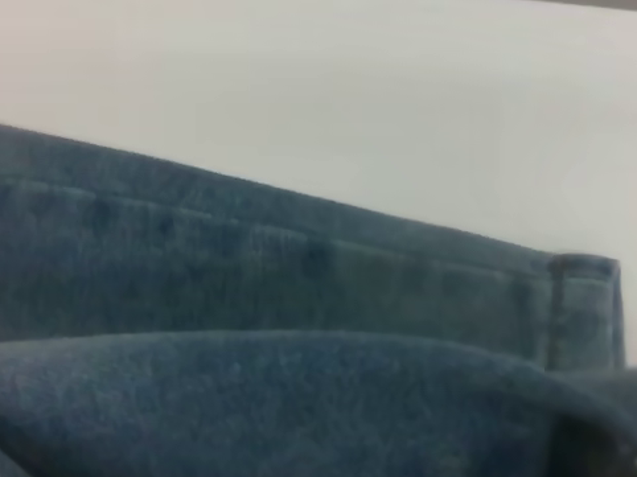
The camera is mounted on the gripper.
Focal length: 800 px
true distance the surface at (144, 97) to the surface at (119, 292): 71 mm
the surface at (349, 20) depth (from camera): 291 mm
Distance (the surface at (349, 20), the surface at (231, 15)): 42 mm
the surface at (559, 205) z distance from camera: 262 mm
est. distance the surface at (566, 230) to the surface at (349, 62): 95 mm
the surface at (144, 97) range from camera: 278 mm
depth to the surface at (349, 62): 285 mm
